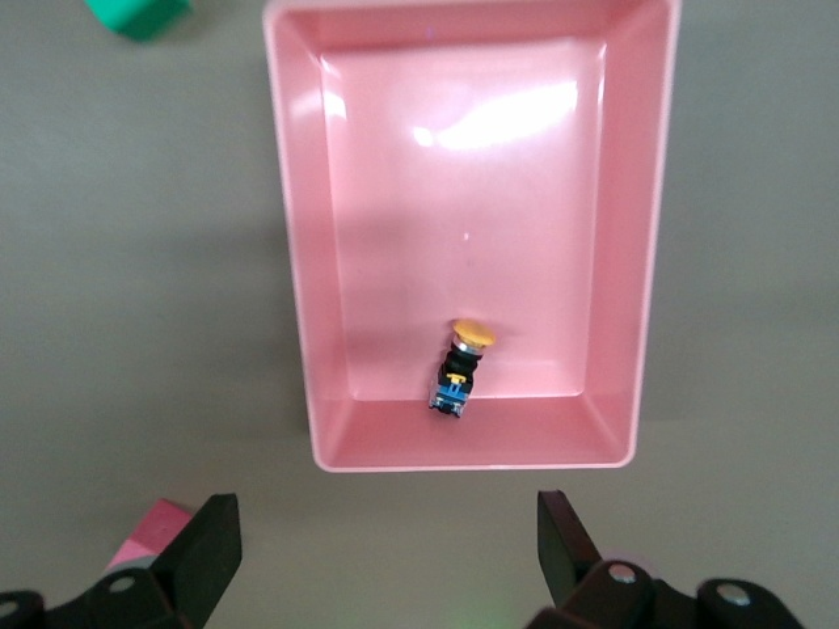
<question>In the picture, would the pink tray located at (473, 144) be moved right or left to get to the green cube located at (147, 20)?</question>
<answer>Left</answer>
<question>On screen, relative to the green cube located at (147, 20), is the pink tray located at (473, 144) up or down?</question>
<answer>Down</answer>
